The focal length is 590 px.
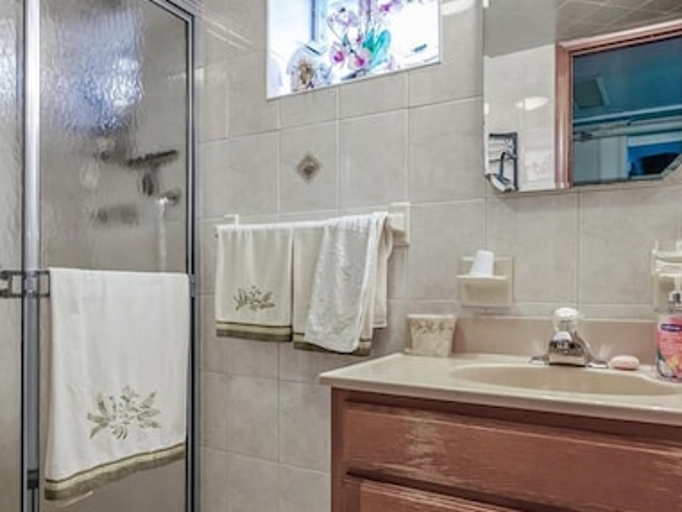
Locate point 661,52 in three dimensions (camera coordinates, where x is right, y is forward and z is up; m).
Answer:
(0.68, 1.34, 0.43)

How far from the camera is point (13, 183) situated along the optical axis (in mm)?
1333

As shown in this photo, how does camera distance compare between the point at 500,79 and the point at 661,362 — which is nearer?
the point at 661,362

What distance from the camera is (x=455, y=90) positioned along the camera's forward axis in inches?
61.3

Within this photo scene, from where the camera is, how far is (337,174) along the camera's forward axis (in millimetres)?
1698

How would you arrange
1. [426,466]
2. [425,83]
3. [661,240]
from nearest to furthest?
[426,466], [661,240], [425,83]

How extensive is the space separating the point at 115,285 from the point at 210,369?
52cm

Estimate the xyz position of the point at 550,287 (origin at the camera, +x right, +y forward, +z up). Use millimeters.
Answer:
(487, 1418, -78)

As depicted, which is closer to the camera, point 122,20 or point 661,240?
point 661,240

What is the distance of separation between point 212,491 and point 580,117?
5.04 ft

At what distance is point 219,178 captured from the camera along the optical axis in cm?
189

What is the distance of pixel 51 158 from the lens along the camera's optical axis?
142 centimetres

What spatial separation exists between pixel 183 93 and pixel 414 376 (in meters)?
1.27

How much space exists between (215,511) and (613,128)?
5.23 ft

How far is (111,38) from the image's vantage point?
64.5 inches

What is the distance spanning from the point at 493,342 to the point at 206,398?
37.9 inches

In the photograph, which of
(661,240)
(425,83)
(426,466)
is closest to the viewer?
(426,466)

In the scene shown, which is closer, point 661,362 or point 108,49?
point 661,362

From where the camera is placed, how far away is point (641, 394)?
1169mm

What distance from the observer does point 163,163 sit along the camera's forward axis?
1.80 metres

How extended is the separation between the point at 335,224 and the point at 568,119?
23.7 inches

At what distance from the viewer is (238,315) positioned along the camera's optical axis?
170 cm

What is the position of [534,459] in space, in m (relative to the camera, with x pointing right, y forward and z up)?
(0.30, 0.94, -0.33)
